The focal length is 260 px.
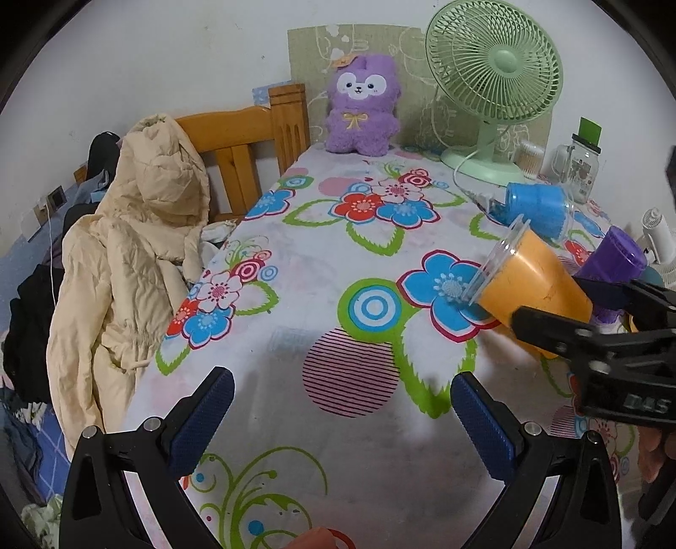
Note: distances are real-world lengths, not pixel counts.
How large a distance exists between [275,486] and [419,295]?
161 mm

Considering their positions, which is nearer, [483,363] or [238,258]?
[483,363]

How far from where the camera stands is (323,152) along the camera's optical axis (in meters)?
0.452

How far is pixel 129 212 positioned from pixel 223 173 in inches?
10.27

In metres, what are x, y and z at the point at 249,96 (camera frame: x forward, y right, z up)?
(0.440, -0.208, 0.458)

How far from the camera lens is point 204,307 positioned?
190 millimetres

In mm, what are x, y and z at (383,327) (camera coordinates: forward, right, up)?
(173, 29, -22)

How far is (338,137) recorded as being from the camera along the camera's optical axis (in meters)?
0.418

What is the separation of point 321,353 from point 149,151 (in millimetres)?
541

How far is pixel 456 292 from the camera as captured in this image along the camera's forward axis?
0.192 meters

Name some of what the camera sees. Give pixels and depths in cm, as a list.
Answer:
- flowered tabletop (338,262): 22.0 cm

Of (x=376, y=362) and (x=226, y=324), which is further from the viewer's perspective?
(x=226, y=324)

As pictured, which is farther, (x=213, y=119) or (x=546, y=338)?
(x=213, y=119)

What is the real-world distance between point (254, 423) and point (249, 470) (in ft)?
0.093

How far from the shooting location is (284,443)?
12.1 centimetres

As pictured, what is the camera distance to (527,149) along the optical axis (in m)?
0.371

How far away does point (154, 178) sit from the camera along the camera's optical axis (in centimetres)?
37.5

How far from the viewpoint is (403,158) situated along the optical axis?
42.3 cm
